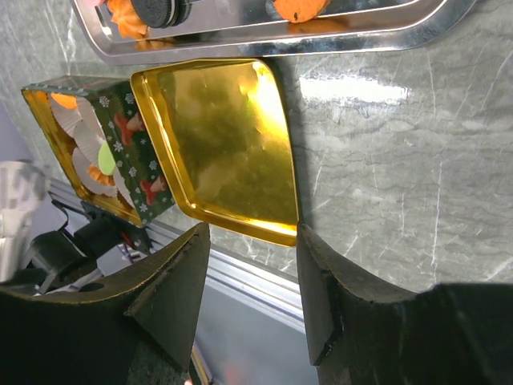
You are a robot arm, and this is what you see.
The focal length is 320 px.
If the robot shifts sideways to the camera's left, does it go away from or toward the black cookie?
[A] away from
[B] toward

B

Is the black cookie farther from the left or right edge of the photo?
[A] right
[B] left

A

To push the box @ x=98, y=108 off the farther of the photo's left and right edges, which side of it do I poke, right or left?
[A] right
[B] left

B

